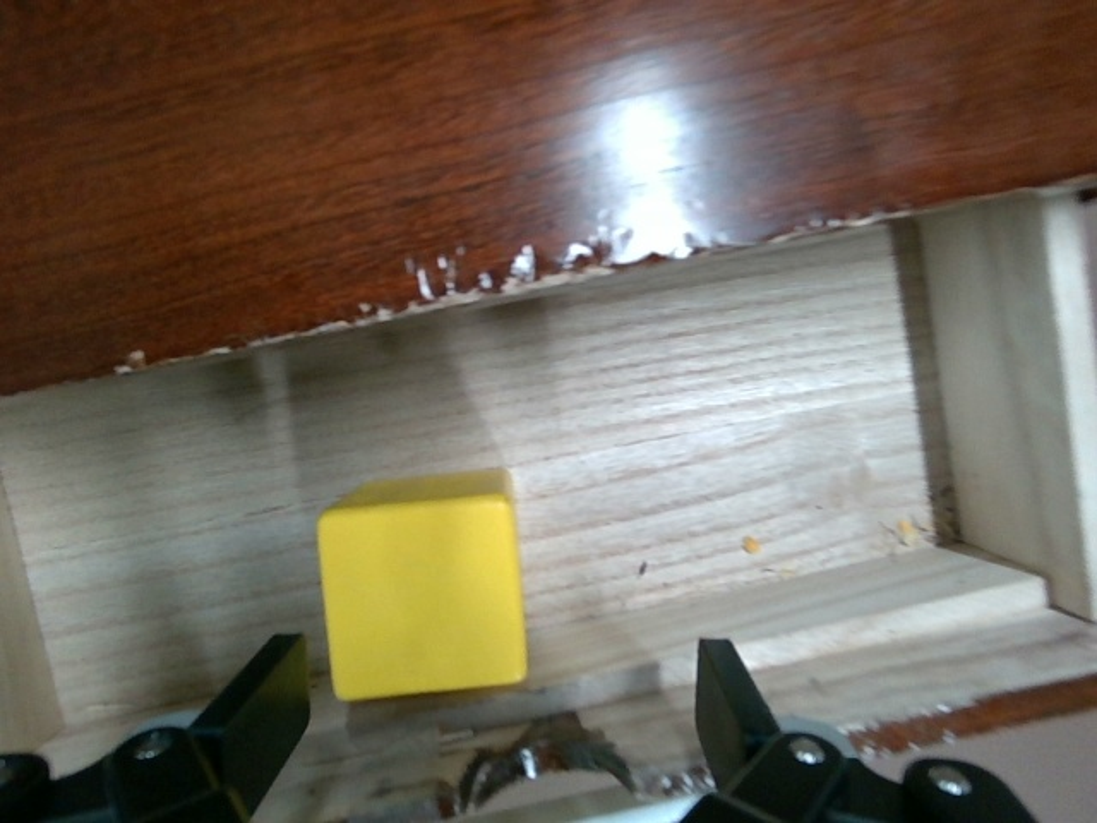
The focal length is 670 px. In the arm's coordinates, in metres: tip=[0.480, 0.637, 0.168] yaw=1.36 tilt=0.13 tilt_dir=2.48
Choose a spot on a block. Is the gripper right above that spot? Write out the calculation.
Block: pixel (422, 583)
Where the gripper would land: (509, 648)
Gap right in the picture ~ -0.021 m
Gap up in the picture ~ 0.017 m
Picture right, in the arm's axes = (cos(yaw), sin(yaw)) = (cos(1.36), sin(1.36)) = (0.209, 0.978)
Picture up, in the arm's axes = (-sin(yaw), cos(yaw)) = (-0.978, 0.209)
Move = gap right * picture right + gap up * picture up = -0.021 * (0.209, 0.978) + 0.017 * (-0.978, 0.209) = (-0.021, -0.017) m
New position = tip + move = (0.480, 0.637) + (-0.021, -0.017) = (0.459, 0.620) m
Distance to move = sqrt((-0.021)**2 + (-0.017)**2) = 0.027 m
Lined up (within 0.02 m)? 0.027 >= 0.02, so no
